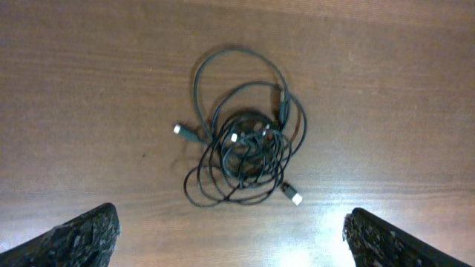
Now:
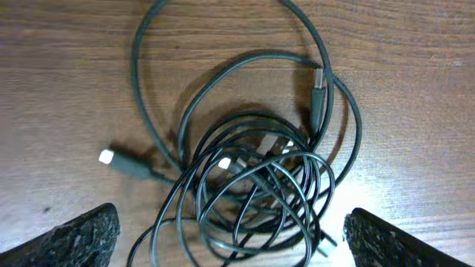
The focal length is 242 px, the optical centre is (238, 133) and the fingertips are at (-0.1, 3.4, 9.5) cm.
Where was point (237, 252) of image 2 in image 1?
[240, 184]
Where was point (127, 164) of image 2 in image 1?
[187, 133]
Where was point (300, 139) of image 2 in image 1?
[274, 127]
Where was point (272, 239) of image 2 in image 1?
[258, 178]
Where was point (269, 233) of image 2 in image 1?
[256, 176]
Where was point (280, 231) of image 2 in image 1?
[262, 174]
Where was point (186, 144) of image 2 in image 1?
[215, 126]
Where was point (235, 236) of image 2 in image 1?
[239, 176]
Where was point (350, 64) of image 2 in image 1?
[300, 90]
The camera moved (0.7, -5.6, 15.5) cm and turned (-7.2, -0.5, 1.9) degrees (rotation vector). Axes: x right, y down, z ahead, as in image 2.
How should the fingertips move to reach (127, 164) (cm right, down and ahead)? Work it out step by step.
Match in image 1: (187, 133)
Lens distortion: small
With the camera's turn undone = (187, 133) rotated by (7.2, 0.5, -1.9) degrees = (188, 104)
Disparity in x = 188 - 127 = 61 px
Pixels from centre = 188 - 238 = -50 px
Depth = (focal length * move right - pixels from centre * move ahead) / disparity = (242 * 0.7 - (-50) * 15.5) / 61 = (169.4 - (-775)) / 61 = 944.4 / 61 = 15.5 cm
Right of the camera = (x - centre x) * depth / focal length = (127 - 238) * 15.5 / 242 = -7.1 cm
Down from the camera = (y - centre y) * depth / focal length = (164 - 133) * 15.5 / 242 = 2.0 cm
Offset = (right, down, depth) - fingertips = (-7.1, 2.0, 15.5) - (-0.1, 3.4, 9.5) = (-7.0, -1.4, 6.0) cm
Between the fingers? no
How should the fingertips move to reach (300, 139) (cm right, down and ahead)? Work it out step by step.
Match in image 1: (274, 127)
Lens distortion: small
With the camera's turn undone = (274, 127) rotated by (7.2, 0.5, -1.9) degrees = (276, 95)
Disparity in y = 95 - 139 = -44 px
Pixels from centre = 95 - 133 = -38 px
Depth = (focal length * move down - pixels from centre * move ahead) / disparity = (242 * (-5.6) - (-38) * 15.5) / (-44) = (-1355.2 - (-589)) / (-44) = -766.2 / (-44) = 17.4 cm
Right of the camera = (x - centre x) * depth / focal length = (300 - 238) * 17.4 / 242 = 4.5 cm
Down from the camera = (y - centre y) * depth / focal length = (139 - 133) * 17.4 / 242 = 0.4 cm
Offset = (right, down, depth) - fingertips = (4.5, 0.4, 17.4) - (-0.1, 3.4, 9.5) = (4.6, -3.0, 7.9) cm
Between the fingers? no
